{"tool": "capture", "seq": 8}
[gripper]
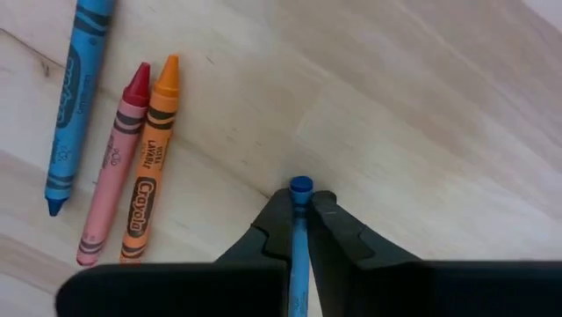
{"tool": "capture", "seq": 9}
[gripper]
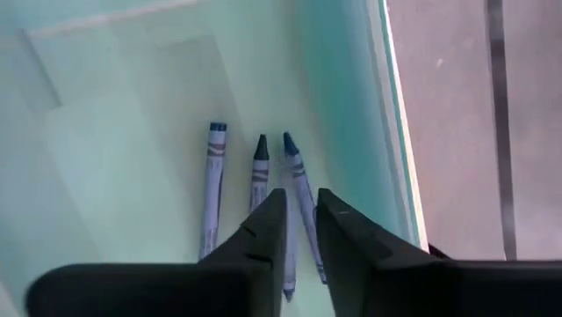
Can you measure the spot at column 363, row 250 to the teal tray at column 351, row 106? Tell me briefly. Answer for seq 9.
~10.9 cm
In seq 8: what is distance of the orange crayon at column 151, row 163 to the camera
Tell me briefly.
9.4 cm.
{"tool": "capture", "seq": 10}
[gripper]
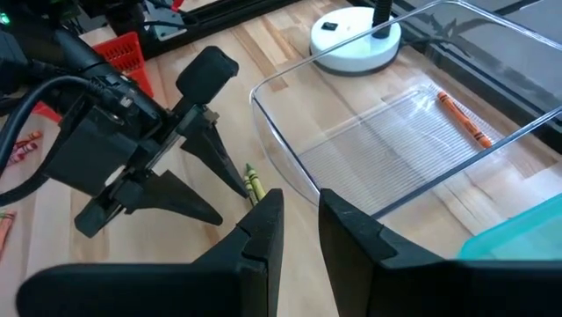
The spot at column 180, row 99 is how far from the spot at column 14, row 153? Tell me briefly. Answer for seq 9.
Looks like 7.6 cm.
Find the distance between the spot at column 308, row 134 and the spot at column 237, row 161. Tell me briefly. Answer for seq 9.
4.1 cm
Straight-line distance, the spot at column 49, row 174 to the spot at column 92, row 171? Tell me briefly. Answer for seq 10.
That's roughly 2.2 cm.
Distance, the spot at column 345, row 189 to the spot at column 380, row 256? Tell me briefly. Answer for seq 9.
About 10.8 cm, straight-line.
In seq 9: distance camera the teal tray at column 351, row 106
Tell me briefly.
Roughly 15.9 cm.
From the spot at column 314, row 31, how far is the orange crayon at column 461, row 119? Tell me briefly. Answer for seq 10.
~23.0 cm
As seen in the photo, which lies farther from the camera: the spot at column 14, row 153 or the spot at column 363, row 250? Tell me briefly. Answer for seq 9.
Looks like the spot at column 14, row 153.
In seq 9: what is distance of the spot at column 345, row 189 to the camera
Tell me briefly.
Around 16.8 cm.
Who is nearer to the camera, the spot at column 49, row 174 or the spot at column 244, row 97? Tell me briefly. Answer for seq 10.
I'd say the spot at column 49, row 174.
